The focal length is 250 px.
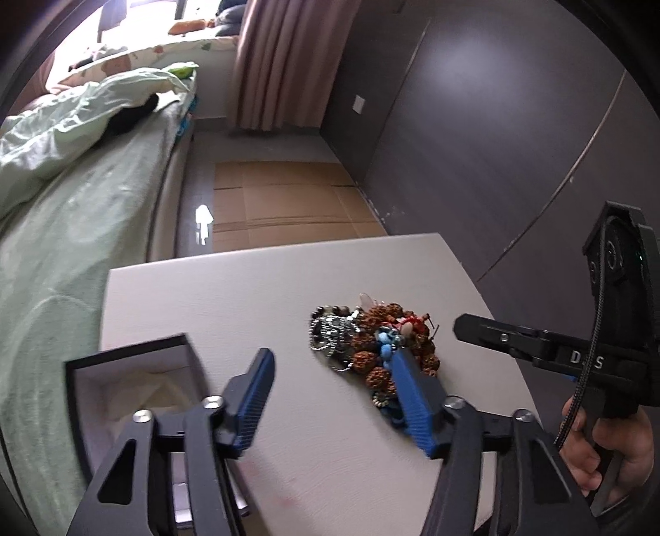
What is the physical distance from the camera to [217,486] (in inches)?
1.59

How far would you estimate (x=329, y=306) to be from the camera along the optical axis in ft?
0.764

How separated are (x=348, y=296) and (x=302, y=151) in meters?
1.299

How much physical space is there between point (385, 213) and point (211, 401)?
103.7 cm

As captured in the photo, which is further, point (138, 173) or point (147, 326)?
point (138, 173)

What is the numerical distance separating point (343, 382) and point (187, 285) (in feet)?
0.544

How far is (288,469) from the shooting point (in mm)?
148

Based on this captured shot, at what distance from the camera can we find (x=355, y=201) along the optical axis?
110.6 centimetres

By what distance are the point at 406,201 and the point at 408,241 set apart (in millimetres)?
641

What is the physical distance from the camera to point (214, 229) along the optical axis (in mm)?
814

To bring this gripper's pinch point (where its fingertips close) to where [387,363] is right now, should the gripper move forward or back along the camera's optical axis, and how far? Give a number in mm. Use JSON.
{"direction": "forward", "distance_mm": 63}

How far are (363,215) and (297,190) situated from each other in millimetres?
308

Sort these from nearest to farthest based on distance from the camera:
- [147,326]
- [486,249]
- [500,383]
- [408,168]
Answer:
[147,326] < [500,383] < [486,249] < [408,168]

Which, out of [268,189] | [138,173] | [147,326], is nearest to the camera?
[147,326]

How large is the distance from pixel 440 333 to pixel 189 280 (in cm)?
26.0

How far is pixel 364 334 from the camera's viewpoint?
0.205m

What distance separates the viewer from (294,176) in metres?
1.114

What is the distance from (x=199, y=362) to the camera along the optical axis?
0.175 metres

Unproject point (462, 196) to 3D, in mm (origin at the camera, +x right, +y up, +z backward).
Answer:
(387, 266, -650)

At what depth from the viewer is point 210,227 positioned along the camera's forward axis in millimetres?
815

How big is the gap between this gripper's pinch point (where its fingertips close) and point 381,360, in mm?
79

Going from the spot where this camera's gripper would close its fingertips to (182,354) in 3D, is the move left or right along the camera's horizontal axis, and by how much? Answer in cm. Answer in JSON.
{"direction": "left", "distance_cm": 9.6}

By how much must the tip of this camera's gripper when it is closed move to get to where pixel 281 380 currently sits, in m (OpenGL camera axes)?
(-0.039, -0.039, -0.057)

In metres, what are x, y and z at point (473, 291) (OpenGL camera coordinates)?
(0.188, -0.007, -0.301)

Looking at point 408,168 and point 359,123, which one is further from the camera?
point 359,123

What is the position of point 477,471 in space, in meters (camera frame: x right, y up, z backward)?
(0.035, -0.045, -0.042)

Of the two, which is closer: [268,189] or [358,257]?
[358,257]
